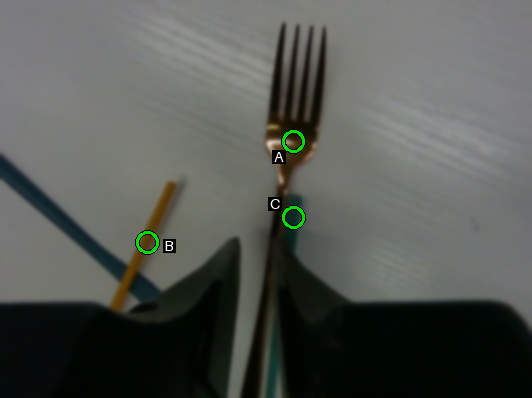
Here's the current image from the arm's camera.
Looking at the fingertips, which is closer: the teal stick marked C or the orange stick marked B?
The teal stick
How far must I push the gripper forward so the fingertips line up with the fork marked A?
1.4 inches
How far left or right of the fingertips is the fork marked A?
Right 0.7 inches
